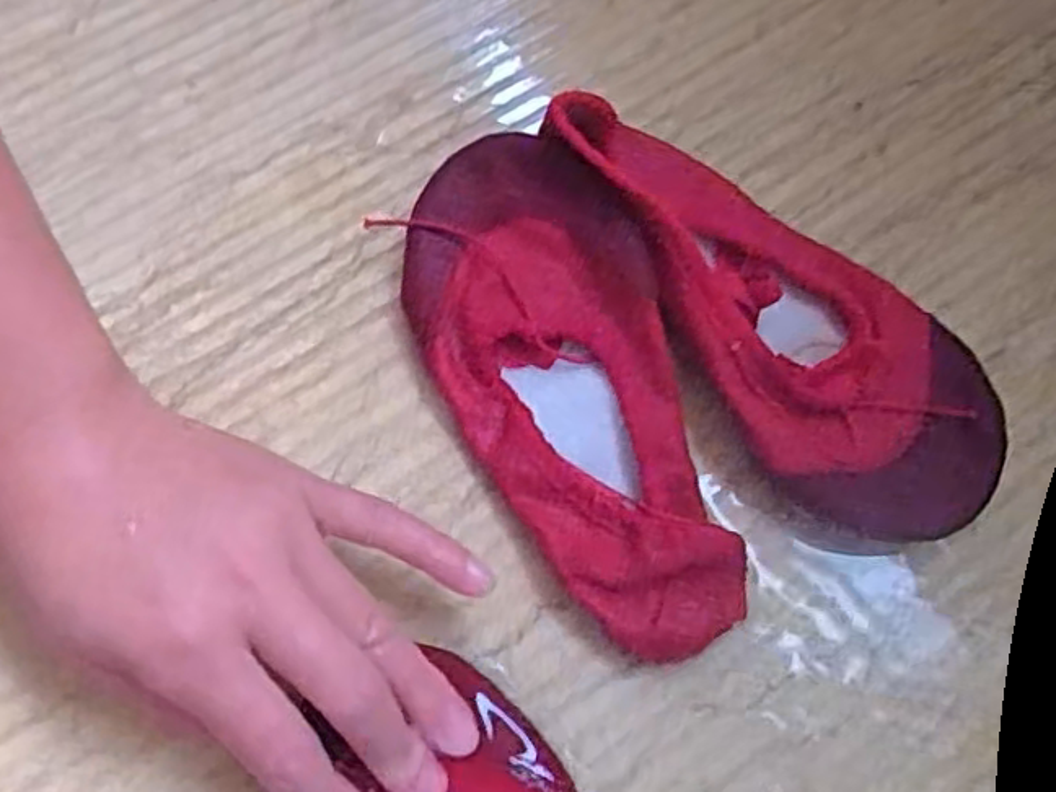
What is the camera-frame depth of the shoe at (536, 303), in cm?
31.5
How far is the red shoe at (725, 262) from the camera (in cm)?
31.8
